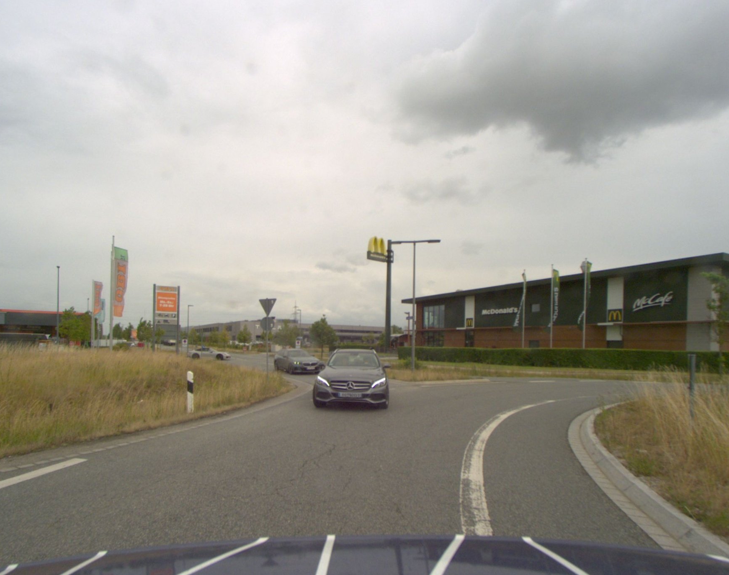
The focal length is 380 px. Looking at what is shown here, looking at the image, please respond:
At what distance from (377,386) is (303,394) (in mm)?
4180

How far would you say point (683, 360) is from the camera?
1161 inches

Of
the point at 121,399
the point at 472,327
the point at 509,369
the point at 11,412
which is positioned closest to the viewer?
the point at 11,412

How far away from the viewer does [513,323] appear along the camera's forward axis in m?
50.2

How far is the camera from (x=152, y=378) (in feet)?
39.3

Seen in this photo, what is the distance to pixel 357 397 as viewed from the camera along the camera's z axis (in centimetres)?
891

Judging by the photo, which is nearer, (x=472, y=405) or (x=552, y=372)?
(x=472, y=405)

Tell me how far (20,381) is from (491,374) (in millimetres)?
23352

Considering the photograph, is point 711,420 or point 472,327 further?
point 472,327

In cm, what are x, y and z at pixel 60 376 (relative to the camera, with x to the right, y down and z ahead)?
(-816, 233, 927)

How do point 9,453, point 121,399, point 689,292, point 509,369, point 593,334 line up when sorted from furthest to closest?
point 593,334 > point 689,292 > point 509,369 > point 121,399 > point 9,453

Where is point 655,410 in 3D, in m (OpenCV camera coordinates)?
(6.44, 2.77, 8.78)

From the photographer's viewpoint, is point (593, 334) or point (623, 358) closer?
point (623, 358)

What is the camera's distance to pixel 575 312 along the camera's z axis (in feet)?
144

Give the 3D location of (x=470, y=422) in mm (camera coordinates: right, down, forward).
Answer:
(2273, 2968, 8188)

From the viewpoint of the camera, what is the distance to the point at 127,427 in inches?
267

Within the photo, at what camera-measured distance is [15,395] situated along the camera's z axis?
8.10 meters

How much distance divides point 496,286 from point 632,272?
1508 centimetres

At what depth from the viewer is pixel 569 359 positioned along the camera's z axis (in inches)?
1244

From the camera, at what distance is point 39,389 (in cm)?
836

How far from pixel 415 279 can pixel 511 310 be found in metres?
34.4

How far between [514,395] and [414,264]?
8673 mm

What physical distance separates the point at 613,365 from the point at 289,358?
24938 millimetres
